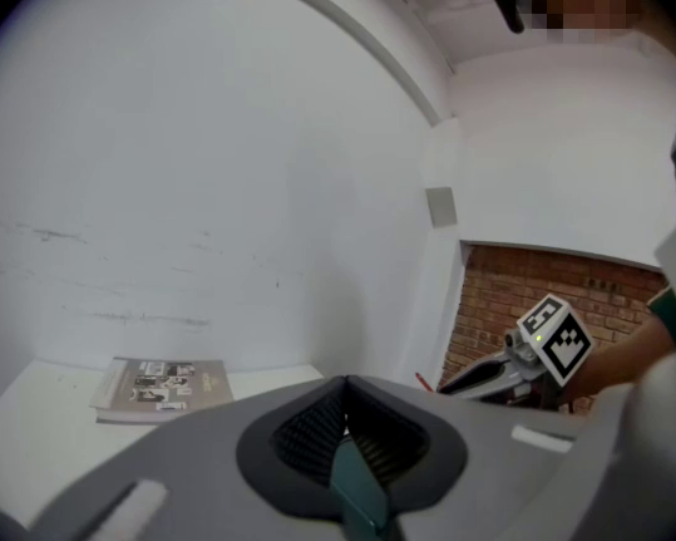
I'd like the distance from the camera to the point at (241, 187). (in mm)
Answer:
Roughly 401 mm.
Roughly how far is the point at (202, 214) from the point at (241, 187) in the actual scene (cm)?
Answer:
The distance is about 10.8 cm.
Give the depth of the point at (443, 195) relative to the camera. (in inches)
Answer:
It's 34.2 in away.
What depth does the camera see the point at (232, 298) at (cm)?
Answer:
That's 41.4 cm.
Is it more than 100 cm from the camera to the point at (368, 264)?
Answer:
No
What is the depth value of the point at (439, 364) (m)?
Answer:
Its depth is about 0.969 m.
